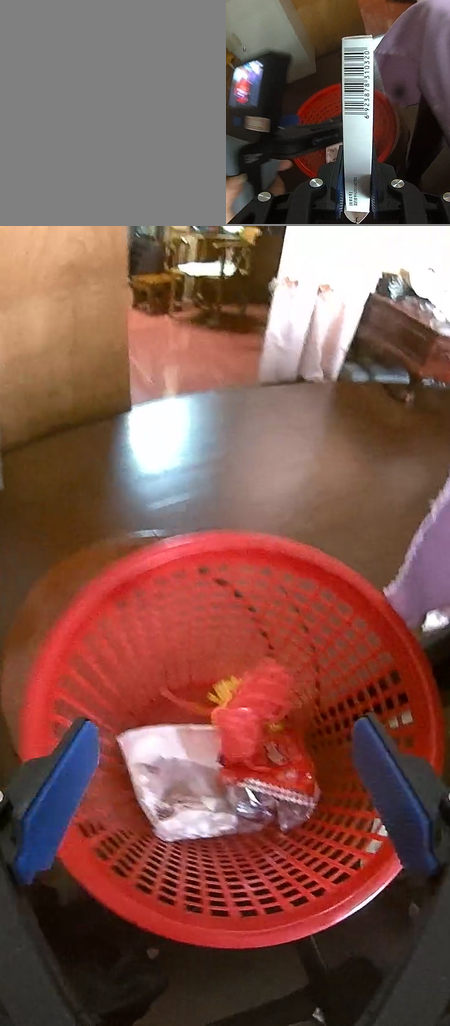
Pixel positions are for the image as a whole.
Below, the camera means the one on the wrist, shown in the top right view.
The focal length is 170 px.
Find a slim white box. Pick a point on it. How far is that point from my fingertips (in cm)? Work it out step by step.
Where the fingertips would meet: pixel (358, 155), depth ≈ 12.9 cm
Slim white box: pixel (358, 113), depth ≈ 8.4 cm
Forward = object depth - fingertip depth = 8.4 - 12.9 = -4.5 cm
Right of the fingertips ≈ -0.1 cm
Down from the fingertips ≈ -3.4 cm
Total distance = √(forward² + right² + down²) = √((-4.5)² + (-0.1)² + (-3.4)²) = 5.6 cm
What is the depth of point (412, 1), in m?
2.067
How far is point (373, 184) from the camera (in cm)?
8.2
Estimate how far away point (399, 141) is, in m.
0.296
